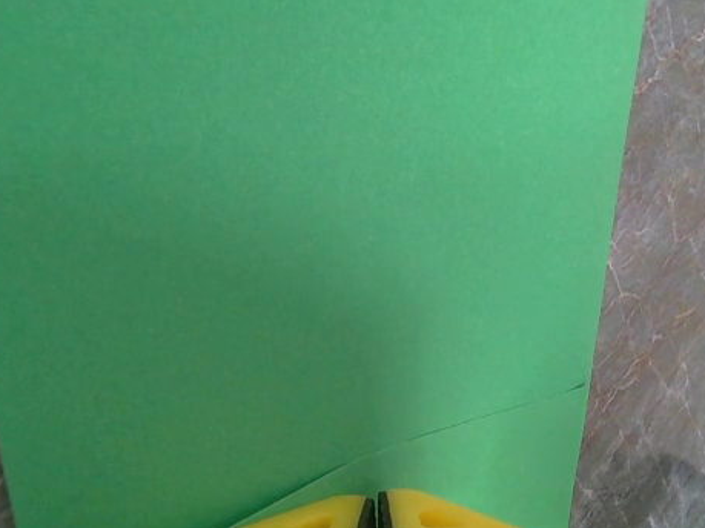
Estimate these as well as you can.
Which sits further from the lens, the spot at <648, 128> or the spot at <182, 524>? the spot at <648, 128>
Which sits further from the lens, the spot at <218, 521> or the spot at <595, 326>? the spot at <595, 326>
Find the depth of the spot at <315, 327>. roughly 8.1 centimeters
Depth reading at the spot at <162, 158>? roughly 6.6 centimeters
Need depth of the spot at <42, 481> from the camera. roughly 6.4 centimeters
